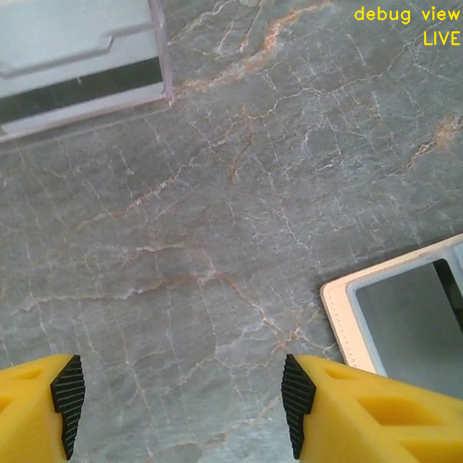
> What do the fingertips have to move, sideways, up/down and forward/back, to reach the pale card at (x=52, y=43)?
Left 5.9cm, then up 7.5cm, then forward 11.7cm
